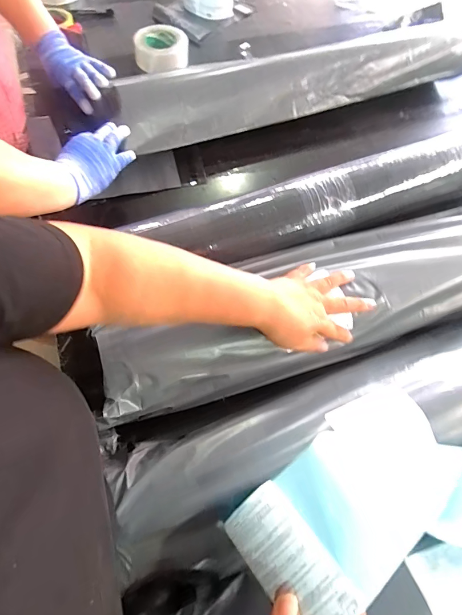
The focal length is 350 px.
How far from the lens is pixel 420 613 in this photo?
368 mm

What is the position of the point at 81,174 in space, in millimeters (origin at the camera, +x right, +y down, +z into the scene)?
(-234, -208, 510)

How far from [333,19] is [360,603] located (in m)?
1.278

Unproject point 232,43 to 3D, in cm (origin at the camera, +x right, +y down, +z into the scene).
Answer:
(-0.2, -72.0, 91.2)

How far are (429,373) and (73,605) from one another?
0.443 m

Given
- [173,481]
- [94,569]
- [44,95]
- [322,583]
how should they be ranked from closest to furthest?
[94,569]
[322,583]
[173,481]
[44,95]

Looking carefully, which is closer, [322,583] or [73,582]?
[73,582]

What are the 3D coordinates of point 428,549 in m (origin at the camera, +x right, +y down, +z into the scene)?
(0.196, 0.243, 0.383)

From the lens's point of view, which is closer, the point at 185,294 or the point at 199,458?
the point at 185,294

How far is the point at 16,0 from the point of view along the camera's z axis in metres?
0.648

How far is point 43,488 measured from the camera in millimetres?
202

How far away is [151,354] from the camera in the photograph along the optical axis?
0.420 metres

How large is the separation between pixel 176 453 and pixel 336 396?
0.202 metres

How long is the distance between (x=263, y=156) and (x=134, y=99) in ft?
0.917

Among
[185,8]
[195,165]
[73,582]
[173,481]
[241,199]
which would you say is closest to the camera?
[73,582]

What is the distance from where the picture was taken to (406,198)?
0.621m

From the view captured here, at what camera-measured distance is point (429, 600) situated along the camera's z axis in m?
0.369

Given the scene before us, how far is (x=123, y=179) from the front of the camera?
24.95 inches

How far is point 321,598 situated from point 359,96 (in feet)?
2.817

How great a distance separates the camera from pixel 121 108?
588 millimetres

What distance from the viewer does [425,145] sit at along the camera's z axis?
24.47 inches

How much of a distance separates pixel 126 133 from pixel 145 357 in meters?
0.412

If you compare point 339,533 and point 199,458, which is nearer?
point 339,533
